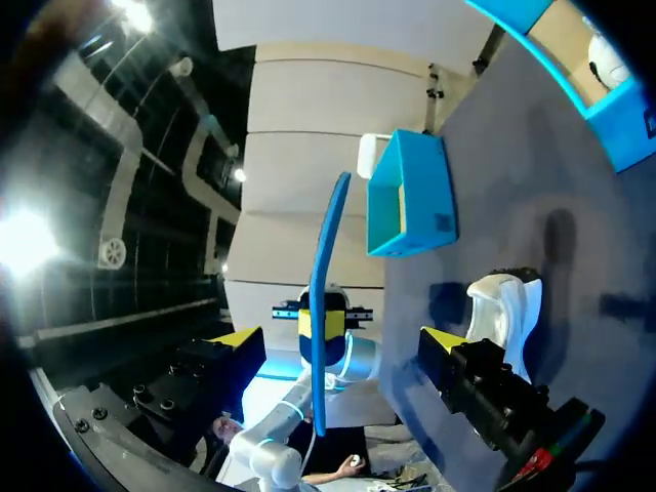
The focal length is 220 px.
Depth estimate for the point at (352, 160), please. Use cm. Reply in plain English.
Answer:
The point at (352, 160) sits 194 centimeters from the camera.
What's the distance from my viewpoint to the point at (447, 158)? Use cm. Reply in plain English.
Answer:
In camera coordinates, the point at (447, 158) has a depth of 50 centimeters.
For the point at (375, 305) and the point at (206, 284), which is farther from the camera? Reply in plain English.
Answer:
Of the point at (375, 305) and the point at (206, 284), the camera is farther from the point at (206, 284).
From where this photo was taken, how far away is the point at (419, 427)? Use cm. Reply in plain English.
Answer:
Relative to the camera, the point at (419, 427) sits at a depth of 48 centimeters.
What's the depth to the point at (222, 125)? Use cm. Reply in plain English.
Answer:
The distance between the camera and the point at (222, 125) comes out to 392 centimeters.
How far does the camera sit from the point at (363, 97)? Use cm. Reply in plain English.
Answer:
Along the camera's viewing axis, the point at (363, 97) is 170 centimeters out.
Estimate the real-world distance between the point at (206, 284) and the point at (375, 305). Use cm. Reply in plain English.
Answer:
A straight line from the point at (206, 284) to the point at (375, 305) would be 520 centimeters long.
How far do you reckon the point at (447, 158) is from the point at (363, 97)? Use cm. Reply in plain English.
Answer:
A straight line from the point at (447, 158) to the point at (363, 97) would be 173 centimeters long.
